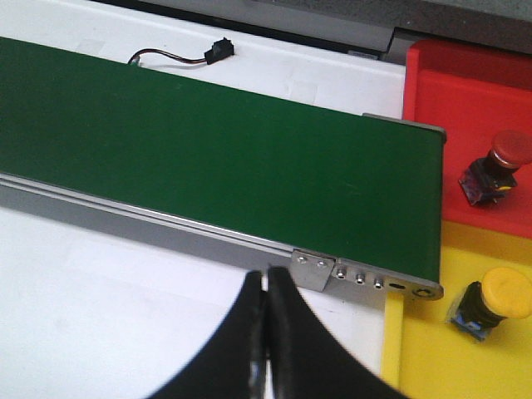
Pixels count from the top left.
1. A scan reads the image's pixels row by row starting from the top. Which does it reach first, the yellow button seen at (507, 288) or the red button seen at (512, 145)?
the red button
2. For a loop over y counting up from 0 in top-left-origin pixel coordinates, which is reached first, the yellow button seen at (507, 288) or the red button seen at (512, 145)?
the red button
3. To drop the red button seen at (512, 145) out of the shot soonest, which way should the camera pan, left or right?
left
